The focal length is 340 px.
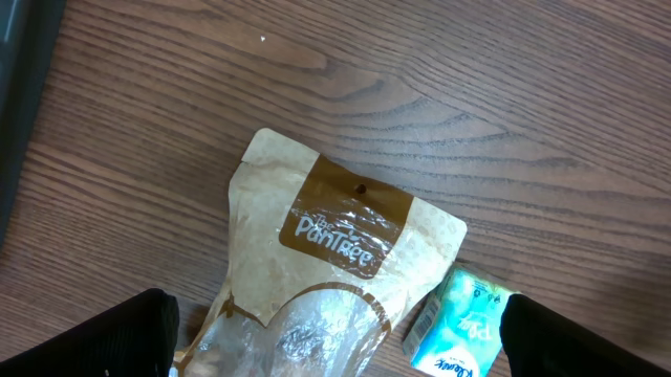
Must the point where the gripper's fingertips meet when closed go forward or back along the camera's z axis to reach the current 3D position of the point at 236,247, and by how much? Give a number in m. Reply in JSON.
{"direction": "forward", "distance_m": 0.114}

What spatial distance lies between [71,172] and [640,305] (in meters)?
0.42

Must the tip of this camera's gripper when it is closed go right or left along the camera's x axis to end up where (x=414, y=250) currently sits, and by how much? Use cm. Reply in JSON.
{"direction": "right", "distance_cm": 5.2}

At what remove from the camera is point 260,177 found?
8.38 inches

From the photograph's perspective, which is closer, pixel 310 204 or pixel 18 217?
pixel 310 204

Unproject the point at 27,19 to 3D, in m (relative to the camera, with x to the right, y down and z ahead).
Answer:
(-0.172, -0.095, 0.188)

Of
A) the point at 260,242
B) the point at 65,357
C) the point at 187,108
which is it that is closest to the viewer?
the point at 65,357

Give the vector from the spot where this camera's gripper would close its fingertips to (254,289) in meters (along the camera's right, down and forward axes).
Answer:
(-0.049, 0.027, 0.111)

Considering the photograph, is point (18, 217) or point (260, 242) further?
point (18, 217)

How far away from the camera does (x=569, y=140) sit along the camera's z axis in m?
0.23

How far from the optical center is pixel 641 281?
0.25 metres

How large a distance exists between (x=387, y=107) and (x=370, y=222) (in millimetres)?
78

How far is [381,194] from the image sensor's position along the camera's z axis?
0.22 metres

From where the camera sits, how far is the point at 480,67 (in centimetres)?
22.7

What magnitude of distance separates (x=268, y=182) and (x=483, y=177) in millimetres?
147

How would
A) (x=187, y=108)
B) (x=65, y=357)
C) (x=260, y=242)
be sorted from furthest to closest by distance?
(x=187, y=108) → (x=260, y=242) → (x=65, y=357)

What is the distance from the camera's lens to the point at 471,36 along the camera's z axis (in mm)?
224

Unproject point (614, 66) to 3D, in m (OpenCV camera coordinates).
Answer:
(0.189, -0.083, 0.228)

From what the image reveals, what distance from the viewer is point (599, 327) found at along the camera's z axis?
0.25 metres

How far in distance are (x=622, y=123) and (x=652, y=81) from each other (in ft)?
0.11

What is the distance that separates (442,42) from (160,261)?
24.6 centimetres

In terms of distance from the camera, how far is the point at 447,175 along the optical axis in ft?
0.77

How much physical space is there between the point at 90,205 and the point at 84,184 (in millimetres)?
15

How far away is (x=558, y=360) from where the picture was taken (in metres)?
0.07

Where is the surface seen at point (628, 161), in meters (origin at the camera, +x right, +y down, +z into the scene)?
(0.205, -0.020, 0.236)

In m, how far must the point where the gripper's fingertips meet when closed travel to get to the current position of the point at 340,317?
0.14
